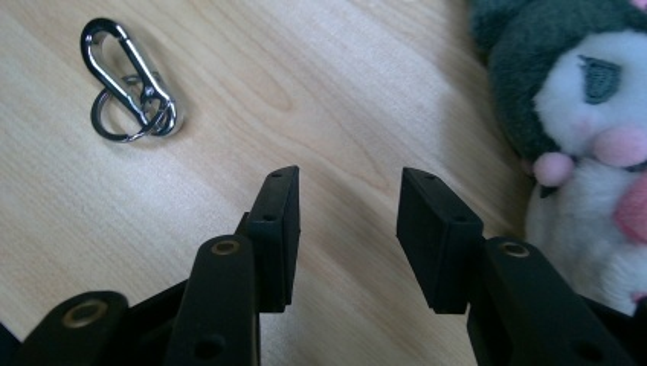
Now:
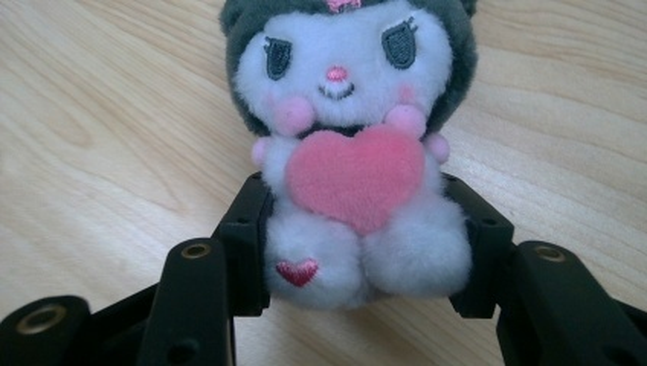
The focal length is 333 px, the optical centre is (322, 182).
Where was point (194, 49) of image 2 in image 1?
[405, 17]
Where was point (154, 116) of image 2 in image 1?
[361, 87]
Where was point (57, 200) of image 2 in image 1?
[258, 164]
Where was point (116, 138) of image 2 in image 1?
[320, 105]
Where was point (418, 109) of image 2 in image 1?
out of view
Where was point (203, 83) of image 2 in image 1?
[414, 56]
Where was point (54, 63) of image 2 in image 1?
[253, 17]
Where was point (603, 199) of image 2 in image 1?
out of view
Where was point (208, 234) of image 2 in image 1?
hidden
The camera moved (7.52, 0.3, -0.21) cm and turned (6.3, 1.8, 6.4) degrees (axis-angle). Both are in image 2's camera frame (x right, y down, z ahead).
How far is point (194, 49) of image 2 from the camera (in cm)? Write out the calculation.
Same point in image 1: (405, 17)
Lens distortion: small
Corrected for the turn = (405, 17) rotated by (-6.3, -1.8, -6.4) degrees = (374, 54)
Shift in x = 374 - 194 = 180 px
Pixels from centre = 374 - 322 = 52 px
Depth = (focal length × move right - pixels from centre × move ahead) / shift = (333 × 7.52 - 52 × (-0.21)) / 180 = (2504.16 - (-10.92)) / 180 = 2515.08 / 180 = 14.0 cm
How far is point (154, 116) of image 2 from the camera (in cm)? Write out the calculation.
Same point in image 1: (361, 87)
Lens distortion: small
Corrected for the turn = (361, 87) rotated by (-6.3, -1.8, -6.4) degrees = (341, 123)
Shift in x = 341 - 154 = 187 px
Pixels from centre = 341 - 322 = 19 px
Depth = (focal length × move right - pixels from centre × move ahead) / shift = (333 × 7.52 - 19 × (-0.21)) / 187 = (2504.16 - (-3.99)) / 187 = 2508.15 / 187 = 13.4 cm
